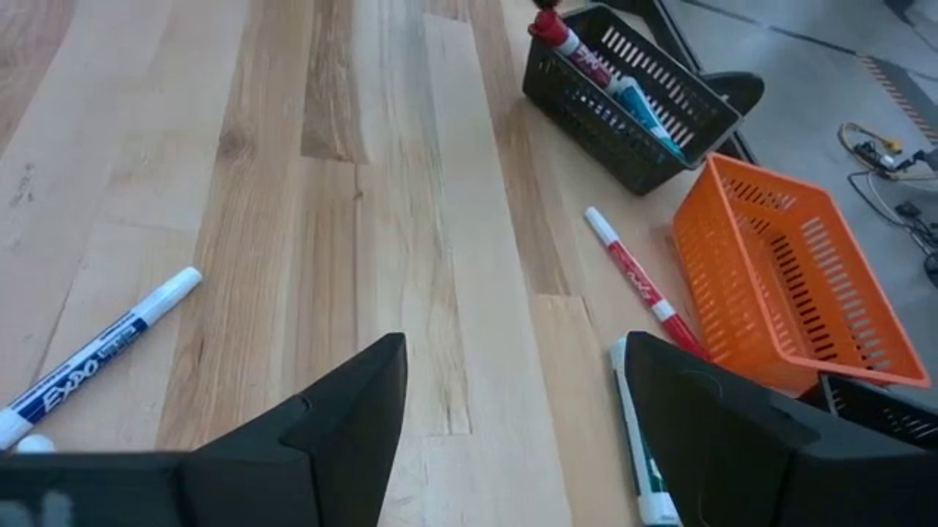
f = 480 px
Query: Suppose the picture is rotated 270 degrees clockwise. Is the orange lattice bin near (796, 315) then in the bottom or top half?
(A) bottom
(B) top
Result: (B)
Query: Panning which way, right or left, would bring the orange lattice bin near (796, 315) through the centre of the view before it exits?
(A) left
(B) right
Result: (B)
